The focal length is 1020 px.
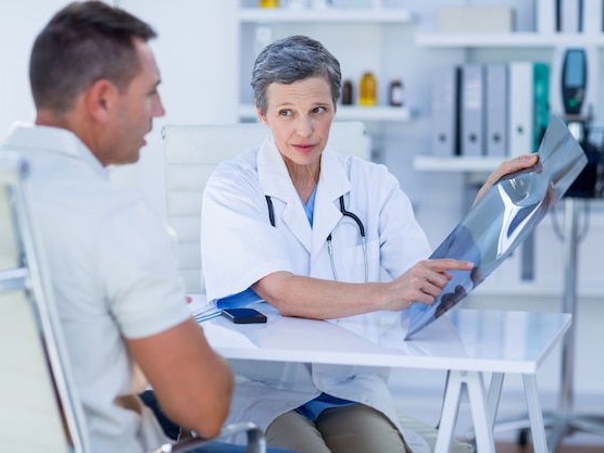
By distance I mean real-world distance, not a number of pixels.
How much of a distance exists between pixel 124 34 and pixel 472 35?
100.0 inches

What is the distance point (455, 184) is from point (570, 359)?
2.70 feet

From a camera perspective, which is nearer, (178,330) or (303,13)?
(178,330)

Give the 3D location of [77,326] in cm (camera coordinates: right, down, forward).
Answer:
(-30, 13, 136)

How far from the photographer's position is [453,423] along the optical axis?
1686 millimetres

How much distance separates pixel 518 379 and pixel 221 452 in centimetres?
262

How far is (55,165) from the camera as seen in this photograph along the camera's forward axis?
1381mm

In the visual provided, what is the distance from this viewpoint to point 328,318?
1939 mm

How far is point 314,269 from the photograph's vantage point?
2.18 metres

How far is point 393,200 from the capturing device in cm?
229

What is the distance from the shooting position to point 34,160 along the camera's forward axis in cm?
138

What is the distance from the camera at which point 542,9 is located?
12.3ft

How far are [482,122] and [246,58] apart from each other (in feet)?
3.20

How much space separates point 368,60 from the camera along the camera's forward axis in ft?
13.2

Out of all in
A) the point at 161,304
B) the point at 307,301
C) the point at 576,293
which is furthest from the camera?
the point at 576,293

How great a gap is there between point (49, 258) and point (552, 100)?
2.62m

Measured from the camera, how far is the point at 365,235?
2.25 m

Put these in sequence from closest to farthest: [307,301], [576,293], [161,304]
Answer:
[161,304], [307,301], [576,293]

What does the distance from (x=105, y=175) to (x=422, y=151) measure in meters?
2.74

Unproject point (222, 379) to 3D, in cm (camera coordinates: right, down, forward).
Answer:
(-11, 22, 143)

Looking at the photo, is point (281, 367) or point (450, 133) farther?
point (450, 133)

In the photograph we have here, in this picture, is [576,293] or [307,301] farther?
[576,293]

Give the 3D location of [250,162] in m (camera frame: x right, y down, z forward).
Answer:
(-0.11, -0.14, 2.27)
